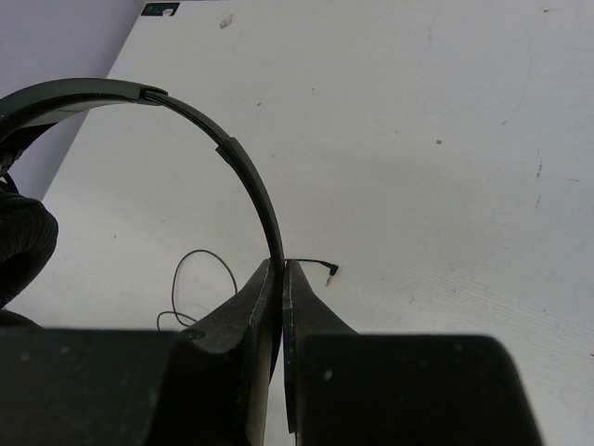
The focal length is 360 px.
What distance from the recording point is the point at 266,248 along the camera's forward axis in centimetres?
49.5

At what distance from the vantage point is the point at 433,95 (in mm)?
464

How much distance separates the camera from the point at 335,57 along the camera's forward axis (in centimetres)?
54.8

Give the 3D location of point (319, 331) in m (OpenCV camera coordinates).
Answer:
(0.005, 0.021, 0.075)

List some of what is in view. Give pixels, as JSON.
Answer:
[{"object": "thin cord", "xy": [197, 251]}]

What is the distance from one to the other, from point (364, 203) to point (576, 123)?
243 millimetres

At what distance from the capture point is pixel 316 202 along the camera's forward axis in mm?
485

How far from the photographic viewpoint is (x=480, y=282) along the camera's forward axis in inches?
14.96

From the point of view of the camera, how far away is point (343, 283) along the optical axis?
43.8cm

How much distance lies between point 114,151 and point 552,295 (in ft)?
2.366

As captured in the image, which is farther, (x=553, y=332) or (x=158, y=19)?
(x=158, y=19)

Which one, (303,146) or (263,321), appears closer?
(263,321)

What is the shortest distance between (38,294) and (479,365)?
2.626ft

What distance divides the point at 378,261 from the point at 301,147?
20.2 cm

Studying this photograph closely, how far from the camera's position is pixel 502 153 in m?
0.410

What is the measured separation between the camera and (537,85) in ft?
1.368

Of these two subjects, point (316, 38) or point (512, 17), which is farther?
point (316, 38)

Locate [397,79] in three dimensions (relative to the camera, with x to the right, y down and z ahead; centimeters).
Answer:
(13.7, -20.3, 49.3)
